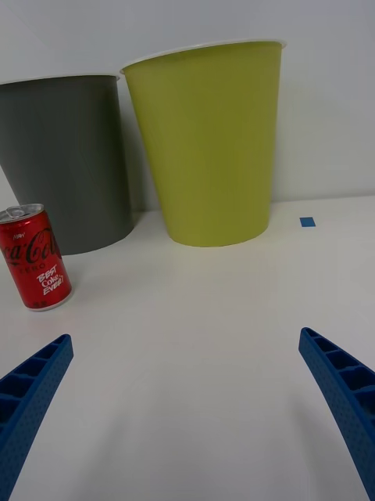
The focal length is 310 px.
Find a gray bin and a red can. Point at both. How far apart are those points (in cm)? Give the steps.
Gray bin: at (71, 156), depth ≈ 39.2 cm
Red can: at (35, 257), depth ≈ 30.1 cm
Offset in the image plane ≈ 12.7 cm
Depth offset = 39.2 - 30.1 = 9.1 cm
Distance = √(offset in the image plane² + depth offset²) = √(12.7² + 9.1²) = 15.6 cm
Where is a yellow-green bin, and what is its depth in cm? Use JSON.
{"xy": [212, 142], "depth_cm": 34.7}
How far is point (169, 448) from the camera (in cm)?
17.9
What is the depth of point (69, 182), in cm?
40.6
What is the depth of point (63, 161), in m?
0.391
